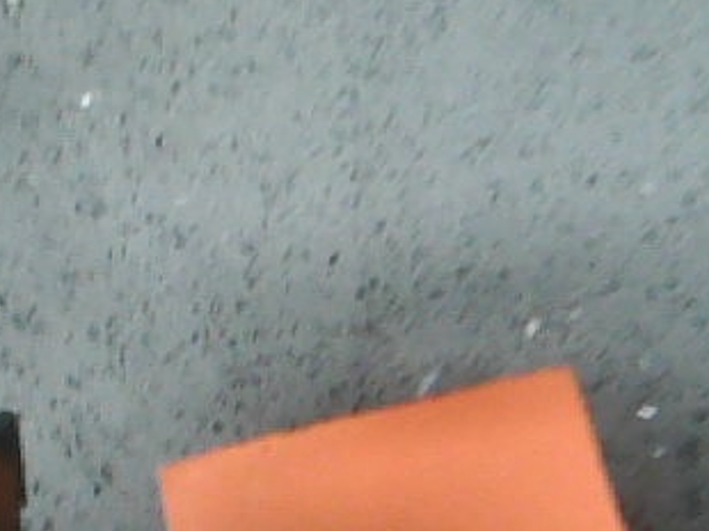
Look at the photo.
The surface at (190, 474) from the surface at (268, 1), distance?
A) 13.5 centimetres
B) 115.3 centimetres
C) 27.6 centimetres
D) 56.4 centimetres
A) 13.5 centimetres
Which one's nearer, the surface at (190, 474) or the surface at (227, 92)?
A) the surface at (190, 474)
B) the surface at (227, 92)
A) the surface at (190, 474)
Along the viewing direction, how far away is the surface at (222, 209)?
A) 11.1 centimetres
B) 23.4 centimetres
B) 23.4 centimetres
